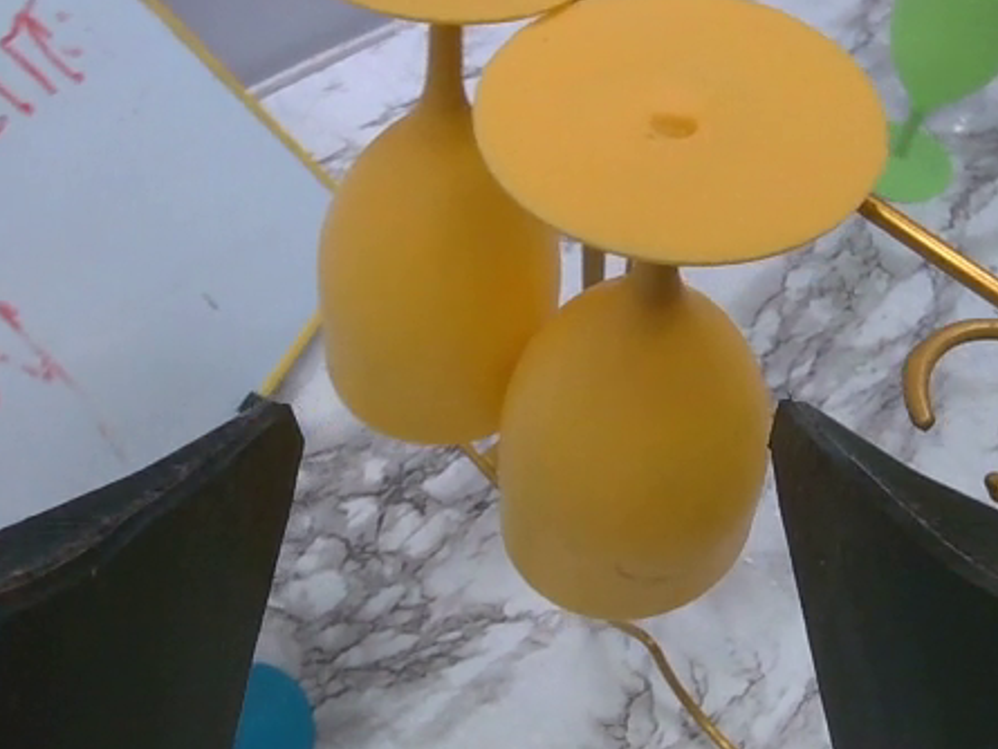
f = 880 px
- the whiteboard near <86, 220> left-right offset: Left by 227mm.
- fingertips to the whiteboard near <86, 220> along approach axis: 220mm.
